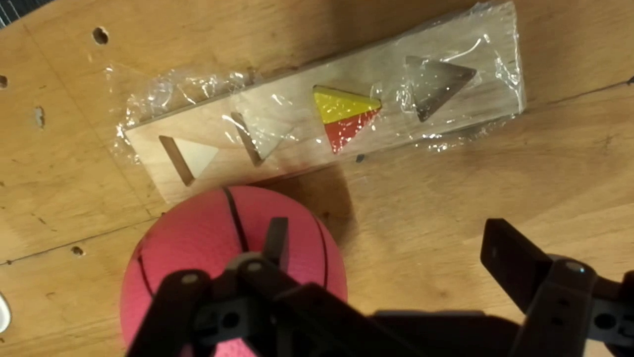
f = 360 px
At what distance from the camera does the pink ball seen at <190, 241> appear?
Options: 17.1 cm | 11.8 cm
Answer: 17.1 cm
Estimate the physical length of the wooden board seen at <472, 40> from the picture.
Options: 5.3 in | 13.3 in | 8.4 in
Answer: 8.4 in
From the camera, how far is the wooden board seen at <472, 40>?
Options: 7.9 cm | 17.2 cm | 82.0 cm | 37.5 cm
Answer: 17.2 cm
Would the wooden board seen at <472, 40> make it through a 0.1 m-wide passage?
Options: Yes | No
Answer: Yes
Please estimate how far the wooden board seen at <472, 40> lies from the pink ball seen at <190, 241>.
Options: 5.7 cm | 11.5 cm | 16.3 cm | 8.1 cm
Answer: 16.3 cm
